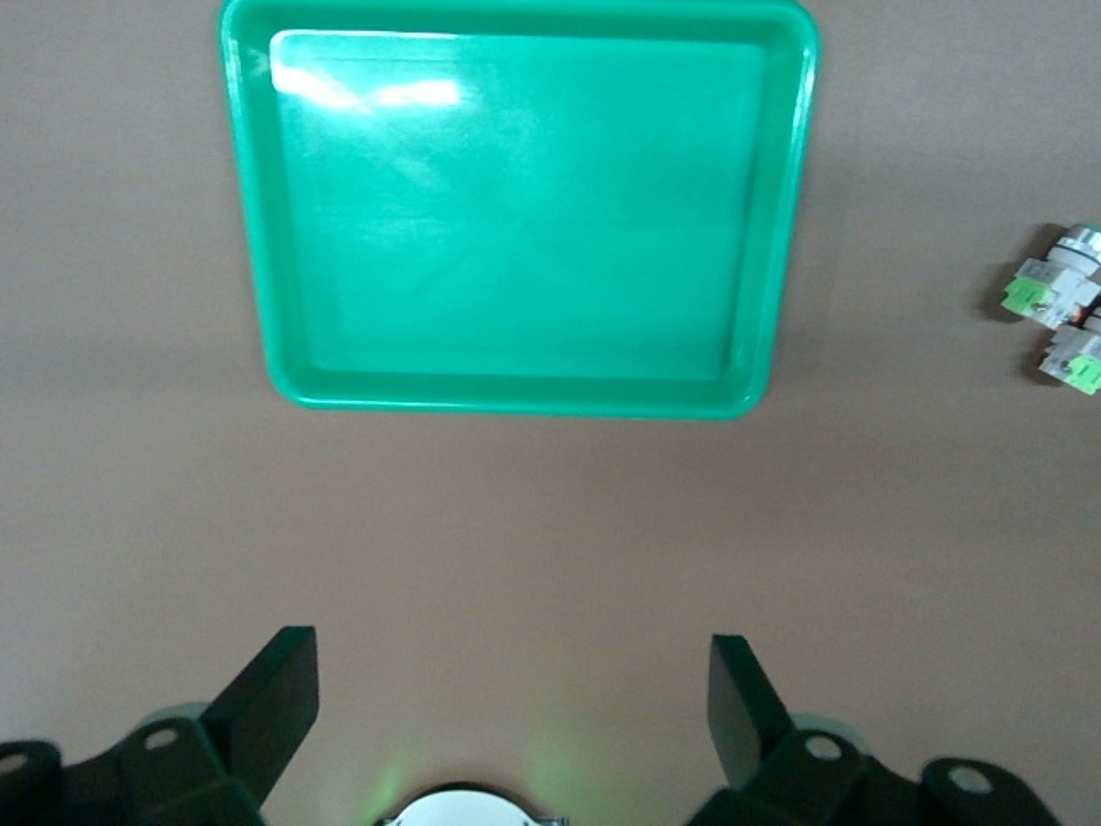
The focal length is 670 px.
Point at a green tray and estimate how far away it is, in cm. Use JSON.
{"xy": [516, 394], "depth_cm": 46.2}
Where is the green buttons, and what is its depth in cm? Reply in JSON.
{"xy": [1045, 295], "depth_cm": 42.0}
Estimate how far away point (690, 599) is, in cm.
55.4
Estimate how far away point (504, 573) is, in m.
0.543
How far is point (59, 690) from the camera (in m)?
0.590
